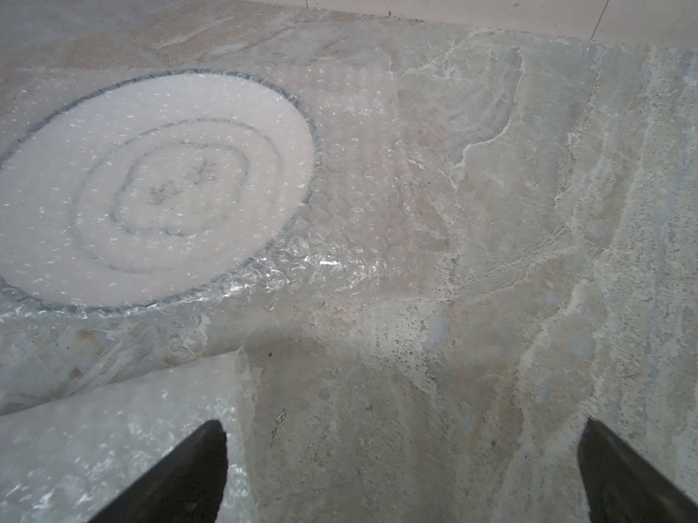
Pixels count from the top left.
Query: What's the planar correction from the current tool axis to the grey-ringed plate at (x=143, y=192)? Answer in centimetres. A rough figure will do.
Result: 16 cm left, 1 cm up
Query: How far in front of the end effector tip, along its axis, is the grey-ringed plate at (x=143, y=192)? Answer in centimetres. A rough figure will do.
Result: 14 cm
